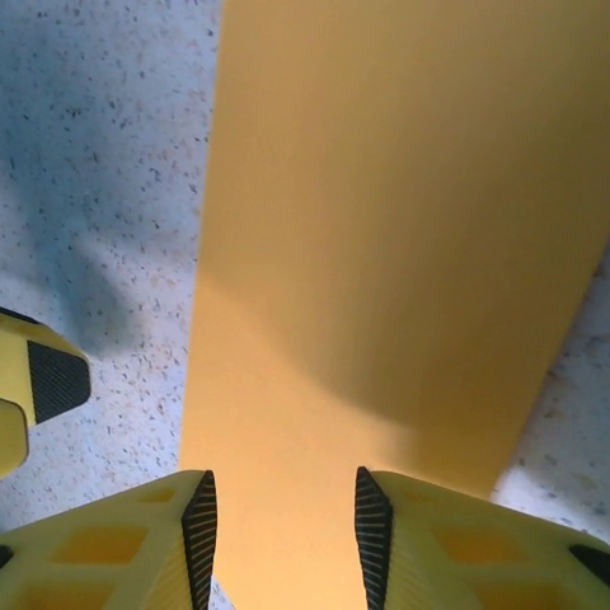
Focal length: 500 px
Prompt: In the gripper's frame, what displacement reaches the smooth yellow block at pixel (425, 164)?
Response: Go 2.7 cm right, 5.5 cm up and 3.0 cm forward.

